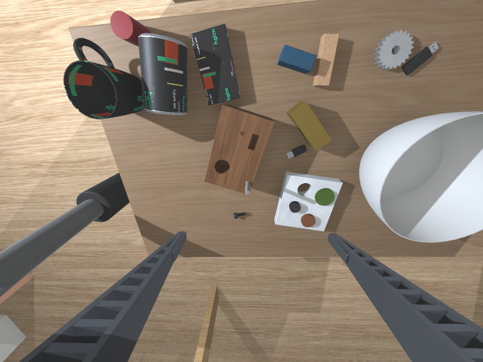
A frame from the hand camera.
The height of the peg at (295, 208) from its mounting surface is 0.01 m.
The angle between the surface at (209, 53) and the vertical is 90°.
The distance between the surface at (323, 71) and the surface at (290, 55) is 0.07 m.
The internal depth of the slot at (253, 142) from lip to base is 0.02 m.
